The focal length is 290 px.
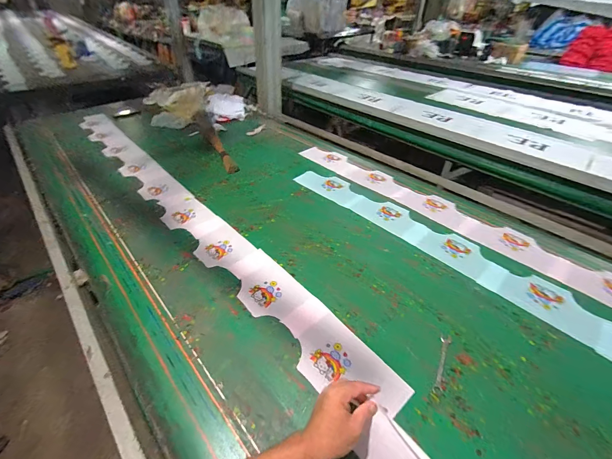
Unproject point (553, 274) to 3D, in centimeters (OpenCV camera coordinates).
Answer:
(74.7, 13.5, 86.3)

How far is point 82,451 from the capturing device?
1.353 m

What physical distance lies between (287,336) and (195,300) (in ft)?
0.885

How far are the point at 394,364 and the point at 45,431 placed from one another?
1.740 meters

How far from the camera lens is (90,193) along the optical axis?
3.673 feet

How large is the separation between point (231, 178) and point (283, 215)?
361 millimetres

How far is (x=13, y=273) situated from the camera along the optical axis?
1.861 metres

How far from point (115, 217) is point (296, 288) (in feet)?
2.385

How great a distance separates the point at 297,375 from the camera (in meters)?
0.621

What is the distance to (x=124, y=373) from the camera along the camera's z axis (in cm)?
62.3

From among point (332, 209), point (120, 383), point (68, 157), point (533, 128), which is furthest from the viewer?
point (533, 128)

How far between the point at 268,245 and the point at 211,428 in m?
0.503

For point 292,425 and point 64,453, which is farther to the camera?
point 64,453

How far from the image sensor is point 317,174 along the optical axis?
1.271 meters

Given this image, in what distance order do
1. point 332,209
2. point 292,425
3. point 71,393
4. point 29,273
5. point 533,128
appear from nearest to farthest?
point 292,425, point 332,209, point 71,393, point 533,128, point 29,273

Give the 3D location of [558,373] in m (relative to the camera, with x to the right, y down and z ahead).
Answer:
(0.552, 0.315, 0.625)

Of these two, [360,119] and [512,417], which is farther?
[360,119]

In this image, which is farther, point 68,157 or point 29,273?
point 29,273

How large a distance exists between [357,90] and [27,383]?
9.270ft

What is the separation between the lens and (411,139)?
5.808 ft

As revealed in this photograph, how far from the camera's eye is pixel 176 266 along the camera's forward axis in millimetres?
851

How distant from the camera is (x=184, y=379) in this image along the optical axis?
24.08 inches

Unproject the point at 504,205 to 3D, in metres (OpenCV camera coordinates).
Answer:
(0.795, -0.095, 1.144)
